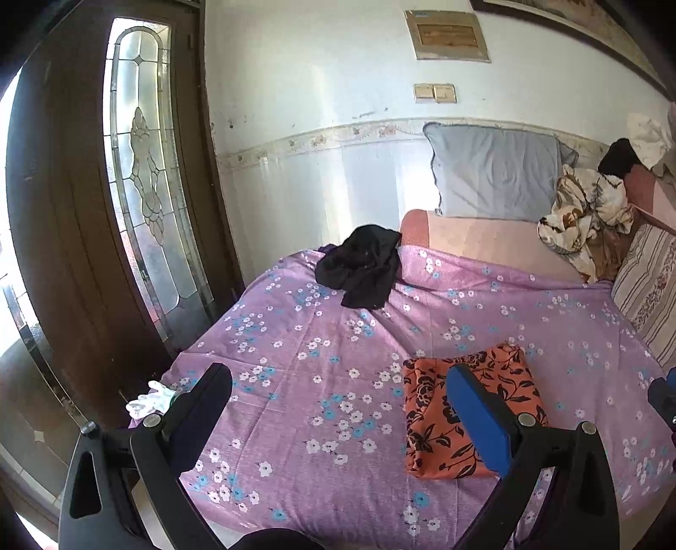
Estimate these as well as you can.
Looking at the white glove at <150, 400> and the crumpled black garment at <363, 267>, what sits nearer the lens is the white glove.
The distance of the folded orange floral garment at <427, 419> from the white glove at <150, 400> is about 21.8 inches.
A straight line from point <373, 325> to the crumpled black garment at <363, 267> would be 9.5 inches long.
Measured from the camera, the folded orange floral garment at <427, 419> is 12.9 inches away.
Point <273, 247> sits 51.9 inches from the camera.
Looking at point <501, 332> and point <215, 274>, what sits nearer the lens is point <501, 332>.
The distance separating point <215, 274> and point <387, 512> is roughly 46.8 inches.
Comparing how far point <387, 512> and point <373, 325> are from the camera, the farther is point <373, 325>.
